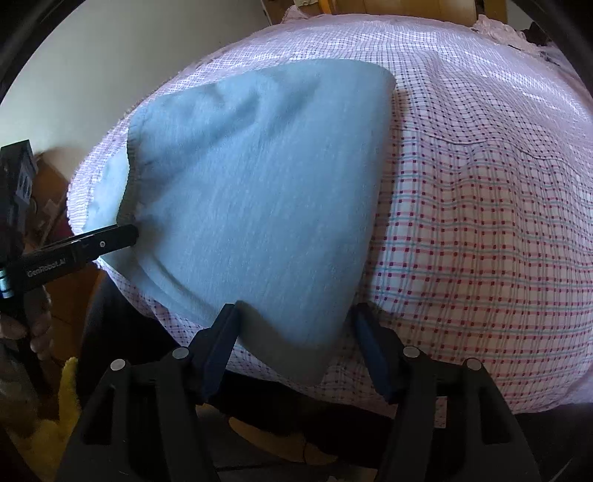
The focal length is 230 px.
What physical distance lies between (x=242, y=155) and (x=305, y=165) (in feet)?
0.13

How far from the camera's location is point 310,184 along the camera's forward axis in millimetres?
109

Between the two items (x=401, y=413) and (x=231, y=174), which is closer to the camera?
(x=401, y=413)

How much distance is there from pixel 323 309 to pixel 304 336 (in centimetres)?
1.5

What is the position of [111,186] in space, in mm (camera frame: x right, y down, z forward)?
(-223, -73, 202)

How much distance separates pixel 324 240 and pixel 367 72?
0.11m

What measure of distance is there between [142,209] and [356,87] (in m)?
0.17

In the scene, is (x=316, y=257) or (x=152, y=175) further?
(x=152, y=175)

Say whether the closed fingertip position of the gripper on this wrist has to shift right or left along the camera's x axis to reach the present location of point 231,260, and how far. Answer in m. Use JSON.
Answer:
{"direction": "left", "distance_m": 0.034}

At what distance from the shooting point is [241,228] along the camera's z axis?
11.5 centimetres

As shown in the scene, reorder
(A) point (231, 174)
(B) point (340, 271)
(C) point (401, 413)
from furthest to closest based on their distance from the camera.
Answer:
(A) point (231, 174) > (B) point (340, 271) > (C) point (401, 413)

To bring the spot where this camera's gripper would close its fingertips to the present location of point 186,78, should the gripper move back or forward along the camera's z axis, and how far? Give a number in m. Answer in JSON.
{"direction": "forward", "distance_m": 0.234}

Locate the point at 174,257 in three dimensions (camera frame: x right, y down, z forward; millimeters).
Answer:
(-73, 6, 125)

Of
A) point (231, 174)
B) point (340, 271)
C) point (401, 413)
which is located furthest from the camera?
point (231, 174)

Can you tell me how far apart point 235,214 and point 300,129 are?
58mm

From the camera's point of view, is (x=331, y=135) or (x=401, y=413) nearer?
(x=401, y=413)

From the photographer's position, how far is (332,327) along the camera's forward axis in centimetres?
9.8

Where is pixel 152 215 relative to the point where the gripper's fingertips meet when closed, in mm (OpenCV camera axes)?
(-101, -59, 7)

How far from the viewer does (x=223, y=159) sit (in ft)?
0.41

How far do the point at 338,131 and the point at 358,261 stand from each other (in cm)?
6.7

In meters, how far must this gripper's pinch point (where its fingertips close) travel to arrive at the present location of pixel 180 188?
0.11

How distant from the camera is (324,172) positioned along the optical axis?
107 mm

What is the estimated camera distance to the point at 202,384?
58mm

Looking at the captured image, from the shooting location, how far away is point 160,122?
0.416 ft

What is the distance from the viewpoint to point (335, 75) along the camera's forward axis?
10.9cm

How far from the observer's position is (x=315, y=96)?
112 mm

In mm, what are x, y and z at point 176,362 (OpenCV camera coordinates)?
(-41, 40, 64)
